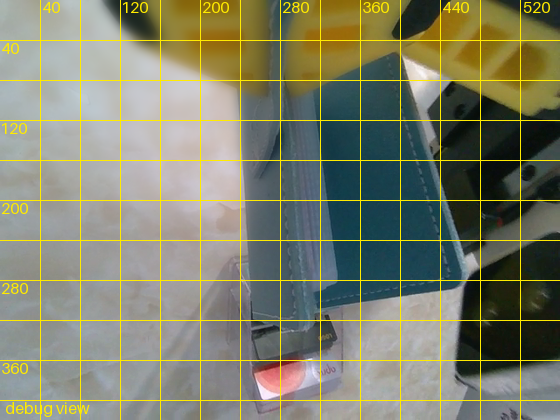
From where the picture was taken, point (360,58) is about 7.0 cm away.
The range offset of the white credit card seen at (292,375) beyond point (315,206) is 22.4 cm.
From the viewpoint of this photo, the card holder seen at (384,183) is 10.1 cm away.
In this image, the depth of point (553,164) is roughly 11.6 cm.
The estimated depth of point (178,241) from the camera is 31.1 cm.
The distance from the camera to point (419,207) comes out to 9.8 cm.
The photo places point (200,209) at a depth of 31.4 cm.
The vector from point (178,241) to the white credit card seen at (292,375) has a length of 16.2 cm.
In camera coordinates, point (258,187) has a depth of 10.6 cm.
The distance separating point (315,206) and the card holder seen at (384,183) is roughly 2.5 cm.
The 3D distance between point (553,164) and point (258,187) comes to 10.1 cm.
